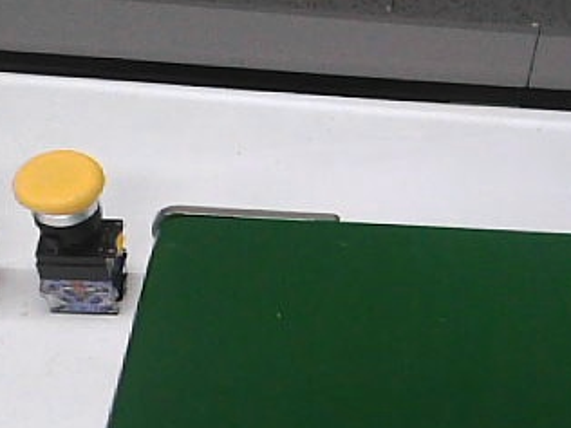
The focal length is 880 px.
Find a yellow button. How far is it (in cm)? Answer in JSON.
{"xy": [60, 183], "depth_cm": 38.2}
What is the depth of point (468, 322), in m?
0.352
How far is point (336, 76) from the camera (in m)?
0.555
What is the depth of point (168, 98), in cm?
54.4
